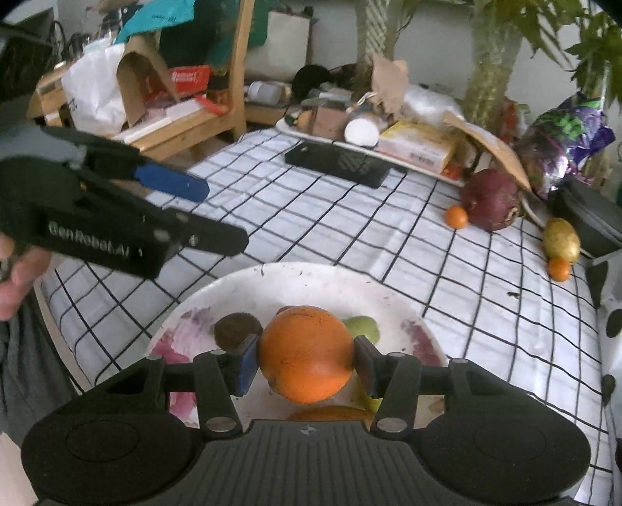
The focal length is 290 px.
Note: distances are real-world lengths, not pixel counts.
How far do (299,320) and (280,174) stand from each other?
30.1cm

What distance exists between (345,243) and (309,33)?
3.150ft

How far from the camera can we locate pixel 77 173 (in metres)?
0.096

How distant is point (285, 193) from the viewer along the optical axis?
0.353m

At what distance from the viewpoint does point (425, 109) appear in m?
0.427

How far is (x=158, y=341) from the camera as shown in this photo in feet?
0.583

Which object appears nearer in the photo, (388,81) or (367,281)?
(367,281)

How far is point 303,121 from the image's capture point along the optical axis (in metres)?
0.454

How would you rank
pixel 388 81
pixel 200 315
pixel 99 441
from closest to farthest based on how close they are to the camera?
pixel 99 441 < pixel 200 315 < pixel 388 81

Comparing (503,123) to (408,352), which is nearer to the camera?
(408,352)

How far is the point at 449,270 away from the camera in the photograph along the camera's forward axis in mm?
269

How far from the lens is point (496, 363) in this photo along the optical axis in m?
0.198

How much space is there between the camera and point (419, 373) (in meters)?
0.079

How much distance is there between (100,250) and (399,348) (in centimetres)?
19.0

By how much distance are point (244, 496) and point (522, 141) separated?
56.8cm

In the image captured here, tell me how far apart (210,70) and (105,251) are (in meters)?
0.874

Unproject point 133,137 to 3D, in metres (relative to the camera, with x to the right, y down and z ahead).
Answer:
(-0.423, -0.326, 0.561)

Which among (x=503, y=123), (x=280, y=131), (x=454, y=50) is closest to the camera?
(x=280, y=131)

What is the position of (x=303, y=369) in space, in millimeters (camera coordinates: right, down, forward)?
(-2, 41, 115)

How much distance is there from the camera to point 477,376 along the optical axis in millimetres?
74

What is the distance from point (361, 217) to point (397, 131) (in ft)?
0.696

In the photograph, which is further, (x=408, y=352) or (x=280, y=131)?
(x=280, y=131)

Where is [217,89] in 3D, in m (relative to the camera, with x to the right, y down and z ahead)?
(-0.277, -0.558, 0.739)
